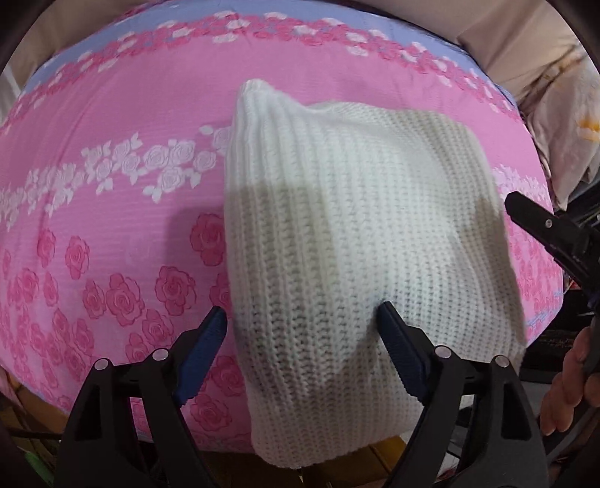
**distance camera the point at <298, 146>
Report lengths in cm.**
Roughly 11.0 centimetres.

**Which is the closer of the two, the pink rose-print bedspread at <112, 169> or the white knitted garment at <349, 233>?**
The white knitted garment.

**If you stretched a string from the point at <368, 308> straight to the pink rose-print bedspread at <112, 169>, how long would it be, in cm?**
Roughly 23.0 centimetres.

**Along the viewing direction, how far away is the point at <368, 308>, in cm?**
Roughly 10.4 centimetres.

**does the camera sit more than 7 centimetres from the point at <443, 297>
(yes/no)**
Yes.

